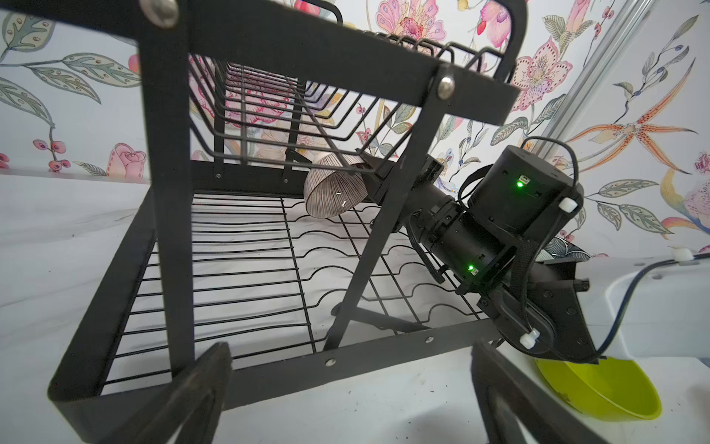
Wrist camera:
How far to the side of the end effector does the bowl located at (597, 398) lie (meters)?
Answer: 0.242m to the right
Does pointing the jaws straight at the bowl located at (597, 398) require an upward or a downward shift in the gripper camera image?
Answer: down
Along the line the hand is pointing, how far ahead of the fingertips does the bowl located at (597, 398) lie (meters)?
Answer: 0.078m
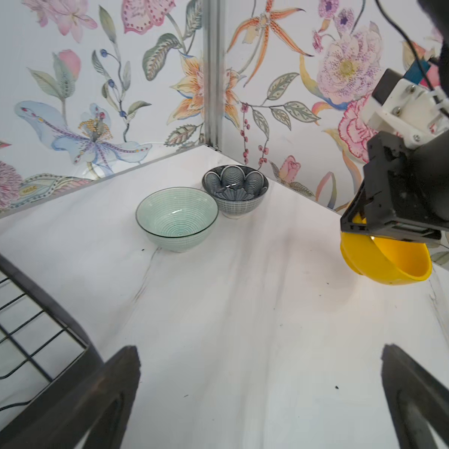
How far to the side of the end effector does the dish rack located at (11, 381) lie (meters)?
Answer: 0.217m to the left
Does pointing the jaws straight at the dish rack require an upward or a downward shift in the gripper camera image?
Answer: down
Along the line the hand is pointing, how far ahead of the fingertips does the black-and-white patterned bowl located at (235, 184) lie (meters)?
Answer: 0.403m
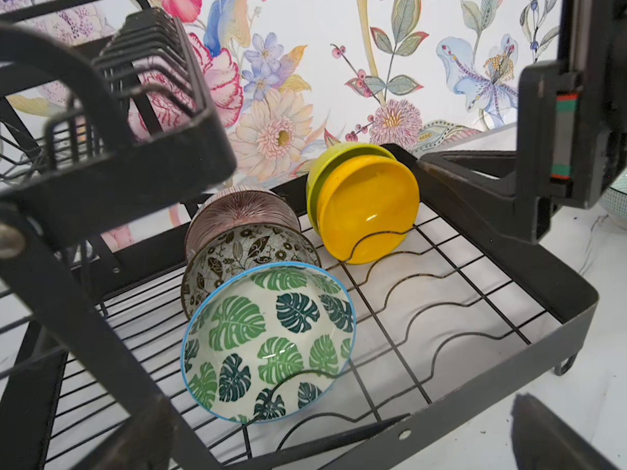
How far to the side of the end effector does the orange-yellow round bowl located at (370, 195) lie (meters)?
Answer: 0.034m to the right
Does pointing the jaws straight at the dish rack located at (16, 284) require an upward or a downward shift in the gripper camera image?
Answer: up
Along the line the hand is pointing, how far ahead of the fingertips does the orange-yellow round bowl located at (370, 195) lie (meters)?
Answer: 0.285m
